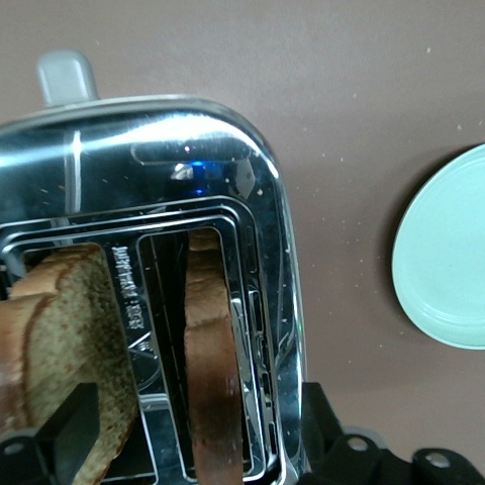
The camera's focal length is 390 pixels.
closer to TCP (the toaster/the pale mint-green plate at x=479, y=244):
The toaster
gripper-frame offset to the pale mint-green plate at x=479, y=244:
Right 24.7 cm, then up 4.7 cm, then forward 20.2 cm
